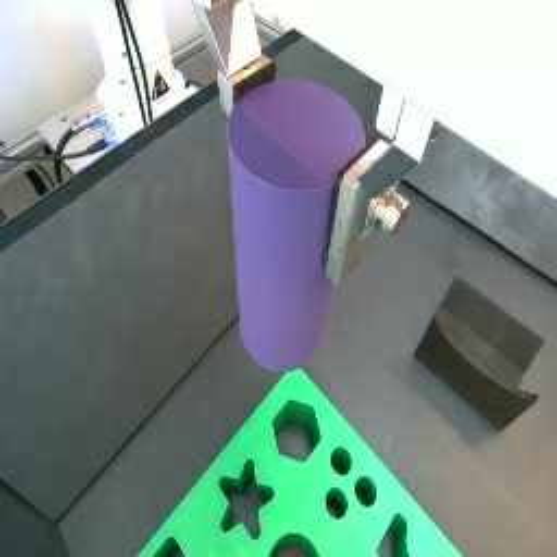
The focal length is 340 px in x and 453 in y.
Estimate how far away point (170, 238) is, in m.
0.435
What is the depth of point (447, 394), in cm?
43.9
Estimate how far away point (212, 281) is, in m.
0.467
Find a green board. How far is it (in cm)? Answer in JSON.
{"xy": [294, 490], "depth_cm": 34.2}
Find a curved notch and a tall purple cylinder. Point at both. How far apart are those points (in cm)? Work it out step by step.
Curved notch: at (486, 349), depth ≈ 46.1 cm
Tall purple cylinder: at (290, 229), depth ≈ 12.4 cm
Offset in the image plane ≈ 29.8 cm
Depth offset = 46.1 - 12.4 = 33.7 cm
Distance = sqrt(offset in the image plane^2 + depth offset^2) = sqrt(29.8^2 + 33.7^2) = 45.0 cm
